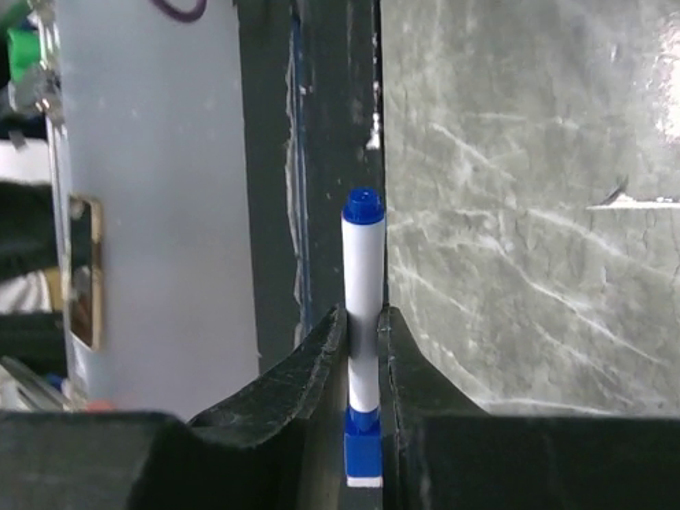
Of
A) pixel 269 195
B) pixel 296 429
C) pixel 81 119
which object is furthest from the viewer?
pixel 81 119

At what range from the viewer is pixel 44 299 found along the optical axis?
3.476 feet

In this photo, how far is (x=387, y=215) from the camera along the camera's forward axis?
0.28 m

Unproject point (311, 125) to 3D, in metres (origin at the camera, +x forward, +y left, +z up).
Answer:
(0.309, 0.016, 0.074)

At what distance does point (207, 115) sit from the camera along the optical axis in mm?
392

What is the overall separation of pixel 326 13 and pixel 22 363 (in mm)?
904

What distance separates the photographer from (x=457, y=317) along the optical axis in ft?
0.81

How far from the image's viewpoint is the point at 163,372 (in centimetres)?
49.1

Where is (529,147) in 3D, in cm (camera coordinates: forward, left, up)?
(21.3, -7.7, 4.4)

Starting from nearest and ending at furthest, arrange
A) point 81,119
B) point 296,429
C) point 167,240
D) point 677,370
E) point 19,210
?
point 296,429
point 677,370
point 167,240
point 81,119
point 19,210

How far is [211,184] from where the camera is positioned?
0.40 meters

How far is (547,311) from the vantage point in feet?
0.70

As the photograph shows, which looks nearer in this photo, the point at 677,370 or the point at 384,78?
the point at 677,370

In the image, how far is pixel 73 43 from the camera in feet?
1.95

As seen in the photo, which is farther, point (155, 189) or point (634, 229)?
point (155, 189)

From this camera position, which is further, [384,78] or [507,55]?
[384,78]

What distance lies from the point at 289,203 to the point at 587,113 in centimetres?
18.1

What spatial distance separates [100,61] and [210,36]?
21.6 centimetres

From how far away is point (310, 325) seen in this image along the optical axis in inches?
12.90

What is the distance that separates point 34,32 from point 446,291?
2.292 ft

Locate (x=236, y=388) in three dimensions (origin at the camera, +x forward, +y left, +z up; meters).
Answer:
(0.397, 0.074, -0.097)

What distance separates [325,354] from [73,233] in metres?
0.59

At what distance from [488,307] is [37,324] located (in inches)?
39.53
